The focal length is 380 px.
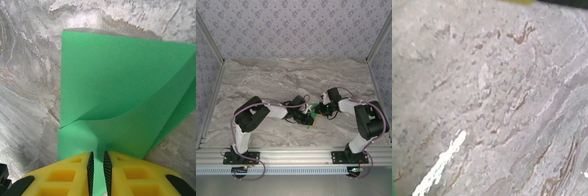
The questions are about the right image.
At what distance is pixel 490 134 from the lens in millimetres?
111

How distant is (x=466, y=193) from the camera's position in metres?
0.105

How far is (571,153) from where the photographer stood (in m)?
0.163

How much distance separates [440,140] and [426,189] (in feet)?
0.041

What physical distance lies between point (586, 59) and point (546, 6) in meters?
0.044

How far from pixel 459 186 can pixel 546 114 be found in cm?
5.0

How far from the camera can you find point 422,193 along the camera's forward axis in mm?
90

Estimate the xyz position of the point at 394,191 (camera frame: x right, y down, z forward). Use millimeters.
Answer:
(-20, 20, 80)

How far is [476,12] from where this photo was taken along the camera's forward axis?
3.85 inches

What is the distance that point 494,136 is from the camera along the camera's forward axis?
4.44 inches

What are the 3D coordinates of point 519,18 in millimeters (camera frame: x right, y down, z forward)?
(9, -24, 115)

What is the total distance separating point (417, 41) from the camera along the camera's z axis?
82mm

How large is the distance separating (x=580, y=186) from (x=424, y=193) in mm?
108

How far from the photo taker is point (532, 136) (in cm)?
13.2

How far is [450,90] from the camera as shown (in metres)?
0.093

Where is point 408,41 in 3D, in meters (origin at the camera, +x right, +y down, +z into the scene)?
(-0.017, -0.012, 0.080)
